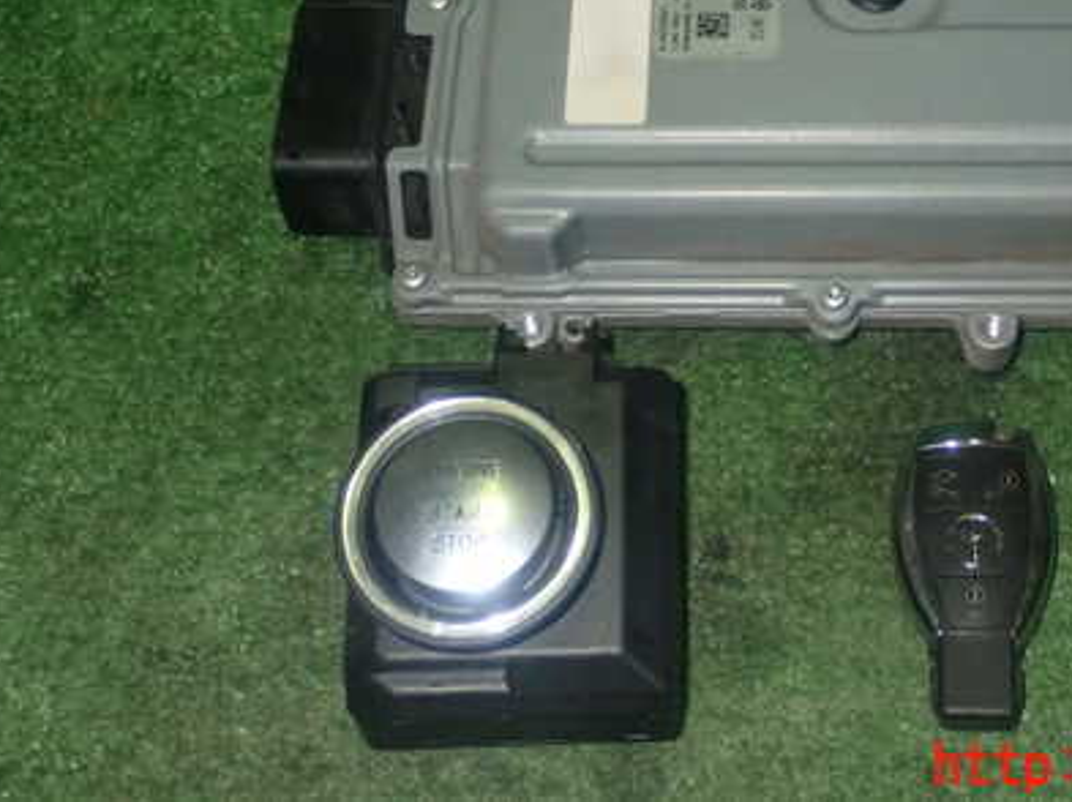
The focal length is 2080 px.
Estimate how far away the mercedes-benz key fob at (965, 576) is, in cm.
53.3
